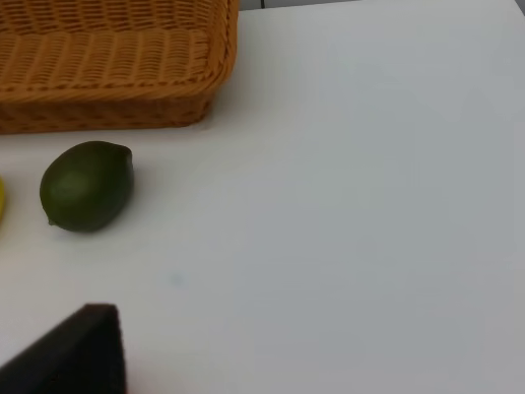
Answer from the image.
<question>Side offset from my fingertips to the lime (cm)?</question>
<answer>16.9 cm left, more or less.</answer>
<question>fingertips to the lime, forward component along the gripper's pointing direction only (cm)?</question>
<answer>30.9 cm forward.</answer>
